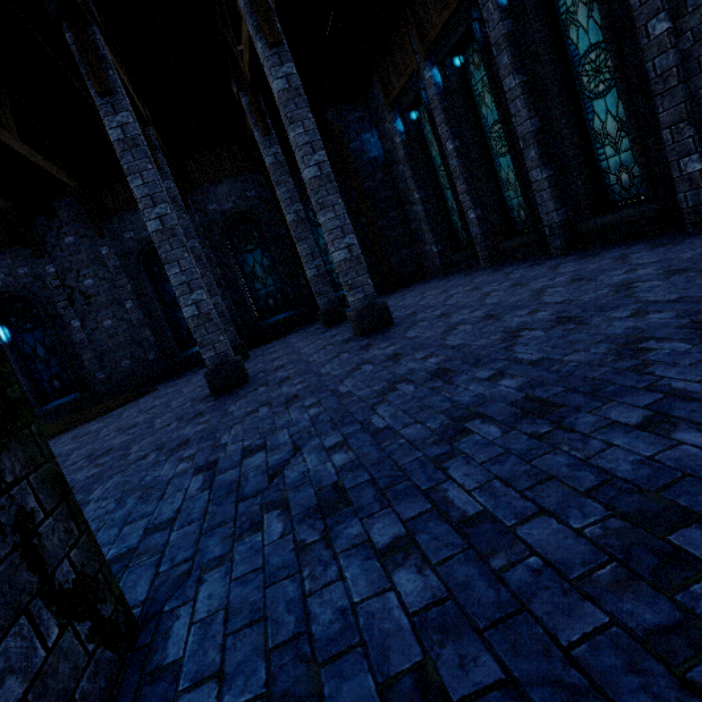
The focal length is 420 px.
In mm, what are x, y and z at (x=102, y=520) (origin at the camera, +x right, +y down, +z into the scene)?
(-2281, 1543, 3818)

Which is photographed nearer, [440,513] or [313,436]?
[440,513]

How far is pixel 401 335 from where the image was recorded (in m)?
7.13

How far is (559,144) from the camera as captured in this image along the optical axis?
857cm

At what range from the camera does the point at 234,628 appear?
1.88 meters

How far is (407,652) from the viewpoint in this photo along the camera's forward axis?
4.89 feet

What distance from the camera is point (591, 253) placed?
8.20 meters

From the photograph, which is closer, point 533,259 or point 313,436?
point 313,436

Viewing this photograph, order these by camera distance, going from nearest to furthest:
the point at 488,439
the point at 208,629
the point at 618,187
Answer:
the point at 208,629
the point at 488,439
the point at 618,187

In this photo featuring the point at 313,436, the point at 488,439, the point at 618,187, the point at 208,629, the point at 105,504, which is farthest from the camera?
the point at 618,187

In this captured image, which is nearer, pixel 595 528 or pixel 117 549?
pixel 595 528

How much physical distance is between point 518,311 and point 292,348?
20.2ft

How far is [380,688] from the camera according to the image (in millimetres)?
1401

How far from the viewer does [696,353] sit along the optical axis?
285cm

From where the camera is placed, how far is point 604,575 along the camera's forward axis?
1.52 meters

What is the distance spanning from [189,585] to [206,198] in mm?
14604

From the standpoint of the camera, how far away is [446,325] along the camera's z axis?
654cm

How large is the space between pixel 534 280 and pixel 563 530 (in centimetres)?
651

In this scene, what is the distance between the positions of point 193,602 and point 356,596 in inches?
36.5

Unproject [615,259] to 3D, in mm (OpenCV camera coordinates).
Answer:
(4129, -1443, 6773)

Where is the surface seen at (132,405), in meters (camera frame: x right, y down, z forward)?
(-5.93, 1.45, 11.27)

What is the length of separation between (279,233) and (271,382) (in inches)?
375

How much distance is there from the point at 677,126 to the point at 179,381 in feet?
41.8
